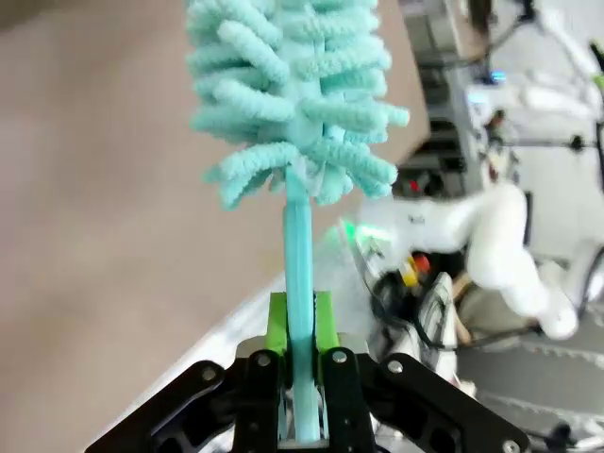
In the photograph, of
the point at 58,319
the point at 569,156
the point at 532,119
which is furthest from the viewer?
the point at 569,156

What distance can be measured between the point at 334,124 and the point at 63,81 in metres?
0.300

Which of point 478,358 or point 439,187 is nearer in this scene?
point 478,358

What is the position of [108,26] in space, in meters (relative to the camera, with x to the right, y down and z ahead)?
(-0.203, -0.213, 0.271)

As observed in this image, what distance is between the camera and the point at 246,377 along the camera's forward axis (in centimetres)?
10.0

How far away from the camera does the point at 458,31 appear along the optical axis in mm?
1262

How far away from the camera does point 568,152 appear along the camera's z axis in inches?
95.36

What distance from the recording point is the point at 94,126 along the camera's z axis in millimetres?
285

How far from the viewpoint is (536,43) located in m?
1.858

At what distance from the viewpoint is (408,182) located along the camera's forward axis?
2.529 meters

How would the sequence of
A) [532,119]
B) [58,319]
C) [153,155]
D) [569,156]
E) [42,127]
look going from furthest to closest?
1. [569,156]
2. [532,119]
3. [153,155]
4. [58,319]
5. [42,127]

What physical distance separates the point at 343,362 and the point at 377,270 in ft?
2.660

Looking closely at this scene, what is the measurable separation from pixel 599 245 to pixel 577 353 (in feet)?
8.345

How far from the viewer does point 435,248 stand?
29.67 inches

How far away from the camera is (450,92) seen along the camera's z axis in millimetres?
1501

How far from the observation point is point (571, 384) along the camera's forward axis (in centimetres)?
194.7

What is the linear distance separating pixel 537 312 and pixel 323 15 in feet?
2.971

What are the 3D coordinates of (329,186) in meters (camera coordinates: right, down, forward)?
(0.010, -0.016, 0.121)

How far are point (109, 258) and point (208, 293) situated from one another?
0.132m

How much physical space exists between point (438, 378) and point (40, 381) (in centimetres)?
36.6

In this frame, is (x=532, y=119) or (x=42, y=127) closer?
(x=42, y=127)

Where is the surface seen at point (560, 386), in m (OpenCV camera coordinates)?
(2.070, 1.244, 1.992)

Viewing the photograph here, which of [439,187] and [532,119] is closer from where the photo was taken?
[532,119]
